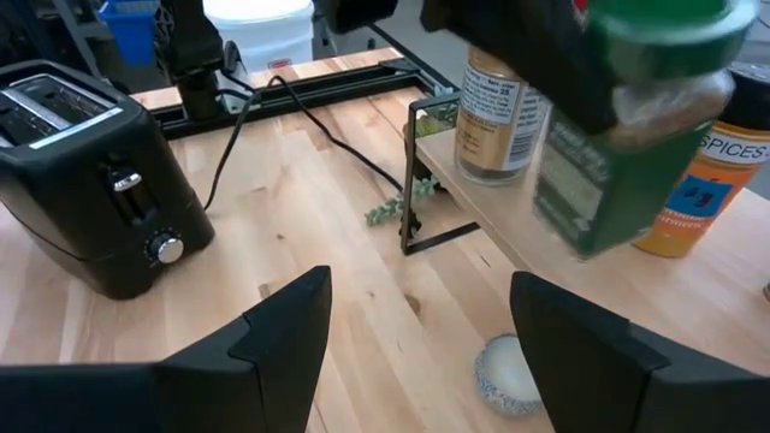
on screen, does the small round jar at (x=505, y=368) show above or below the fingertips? below
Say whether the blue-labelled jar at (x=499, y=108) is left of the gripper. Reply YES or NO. NO
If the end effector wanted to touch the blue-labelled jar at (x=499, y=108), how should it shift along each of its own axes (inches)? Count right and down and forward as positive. 2.3, -1.4, 6.1
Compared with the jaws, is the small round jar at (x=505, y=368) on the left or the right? right
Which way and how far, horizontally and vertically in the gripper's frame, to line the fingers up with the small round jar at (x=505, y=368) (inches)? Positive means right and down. 3.3, 6.4
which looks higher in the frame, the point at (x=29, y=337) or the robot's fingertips the robot's fingertips
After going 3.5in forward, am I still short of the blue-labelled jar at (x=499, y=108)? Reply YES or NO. YES
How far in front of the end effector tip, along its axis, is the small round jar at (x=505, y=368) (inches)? 5.9
